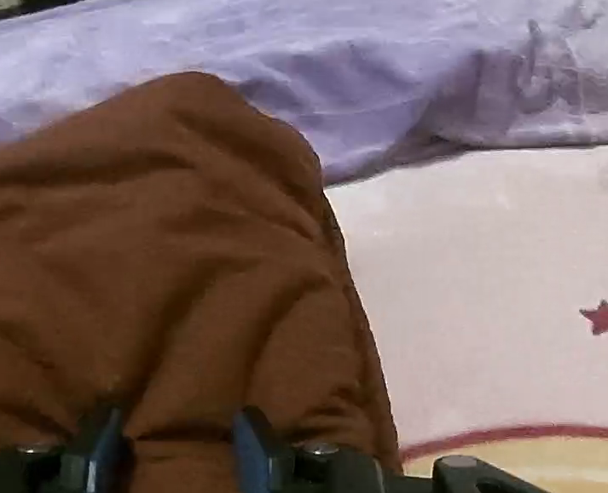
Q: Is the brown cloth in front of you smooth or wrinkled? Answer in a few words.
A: It is wrinkled
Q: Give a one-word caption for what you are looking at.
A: Fabrics
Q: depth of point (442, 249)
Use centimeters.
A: 33.9
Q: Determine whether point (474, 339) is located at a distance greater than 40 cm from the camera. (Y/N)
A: N
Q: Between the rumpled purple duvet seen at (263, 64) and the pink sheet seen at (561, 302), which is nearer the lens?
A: pink sheet
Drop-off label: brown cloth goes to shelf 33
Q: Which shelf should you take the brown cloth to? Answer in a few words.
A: Shelf 33
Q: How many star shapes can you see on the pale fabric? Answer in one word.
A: One
